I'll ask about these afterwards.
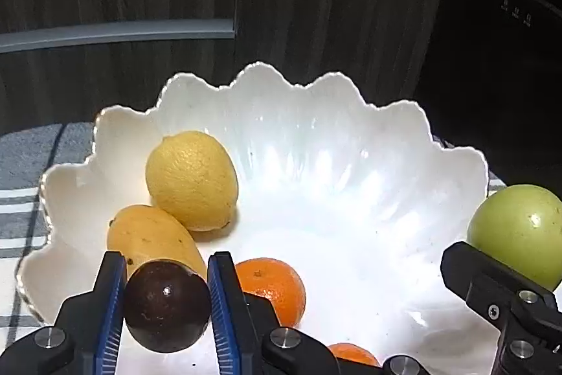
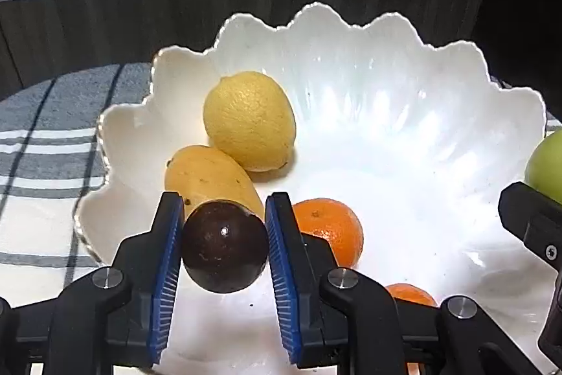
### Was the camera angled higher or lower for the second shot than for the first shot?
lower

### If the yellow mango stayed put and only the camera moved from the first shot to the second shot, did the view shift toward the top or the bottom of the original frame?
the bottom

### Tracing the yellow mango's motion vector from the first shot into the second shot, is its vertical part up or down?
up

